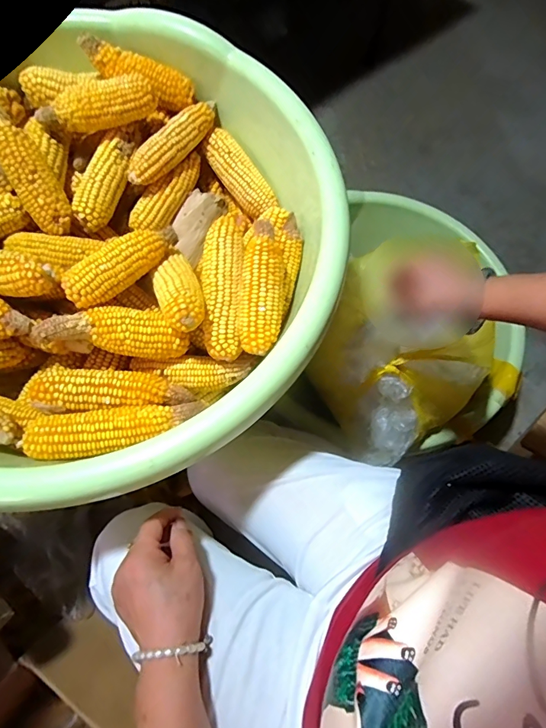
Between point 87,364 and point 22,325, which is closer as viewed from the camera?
point 22,325

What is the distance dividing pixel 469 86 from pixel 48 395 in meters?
1.58

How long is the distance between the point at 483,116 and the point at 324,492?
140.3 centimetres

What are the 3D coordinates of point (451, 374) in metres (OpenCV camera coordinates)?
(0.271, 0.017, 0.633)

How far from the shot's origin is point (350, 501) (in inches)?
16.47

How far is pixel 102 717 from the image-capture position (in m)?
0.57

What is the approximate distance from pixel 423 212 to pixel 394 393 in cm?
52.0

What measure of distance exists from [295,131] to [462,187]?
0.98m

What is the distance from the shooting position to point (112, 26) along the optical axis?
508 millimetres

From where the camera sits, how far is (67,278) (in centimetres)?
42.3

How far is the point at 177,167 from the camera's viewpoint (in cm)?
53.5

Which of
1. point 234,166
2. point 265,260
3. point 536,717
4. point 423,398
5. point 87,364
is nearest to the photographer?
point 536,717

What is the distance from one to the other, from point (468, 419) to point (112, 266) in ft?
2.12

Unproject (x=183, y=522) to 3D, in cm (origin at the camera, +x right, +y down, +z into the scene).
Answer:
(-8.8, 15.6, 41.0)

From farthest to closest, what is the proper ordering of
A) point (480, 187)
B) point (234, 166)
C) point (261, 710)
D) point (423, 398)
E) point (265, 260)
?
1. point (480, 187)
2. point (423, 398)
3. point (234, 166)
4. point (265, 260)
5. point (261, 710)

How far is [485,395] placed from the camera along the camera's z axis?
2.559 feet

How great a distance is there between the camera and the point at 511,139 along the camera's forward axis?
1285 mm

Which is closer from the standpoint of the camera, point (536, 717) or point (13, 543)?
point (536, 717)

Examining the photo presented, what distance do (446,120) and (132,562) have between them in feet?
4.99

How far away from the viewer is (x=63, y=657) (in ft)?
2.00

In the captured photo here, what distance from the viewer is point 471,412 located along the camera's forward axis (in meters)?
0.76

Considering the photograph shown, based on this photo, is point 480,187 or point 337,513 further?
point 480,187

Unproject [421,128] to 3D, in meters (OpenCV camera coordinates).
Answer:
(0.445, -0.703, 1.244)
